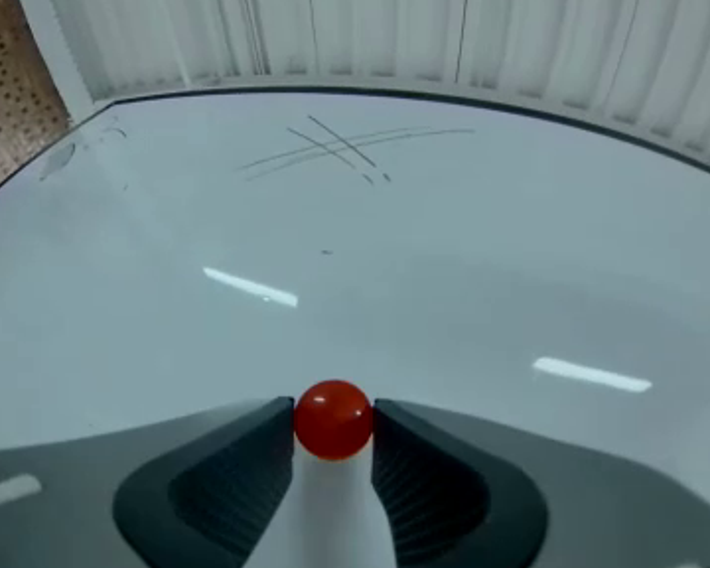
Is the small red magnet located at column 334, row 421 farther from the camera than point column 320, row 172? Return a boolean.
False
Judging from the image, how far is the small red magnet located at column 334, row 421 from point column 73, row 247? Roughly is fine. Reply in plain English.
Measured in 3D, the distance from the small red magnet located at column 334, row 421 to point column 73, row 247 is 27 cm.
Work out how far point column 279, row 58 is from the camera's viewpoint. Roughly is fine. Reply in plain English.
By my estimate, point column 279, row 58 is 146 cm from the camera.
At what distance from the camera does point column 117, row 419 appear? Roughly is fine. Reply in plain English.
Point column 117, row 419 lies at roughly 12 cm from the camera.
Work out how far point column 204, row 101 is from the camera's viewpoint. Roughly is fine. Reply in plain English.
By my estimate, point column 204, row 101 is 39 cm from the camera.
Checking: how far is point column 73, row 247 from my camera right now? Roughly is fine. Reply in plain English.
The depth at point column 73, row 247 is 20 cm.
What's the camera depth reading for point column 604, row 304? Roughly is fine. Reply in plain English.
The estimated depth of point column 604, row 304 from the camera is 15 cm.
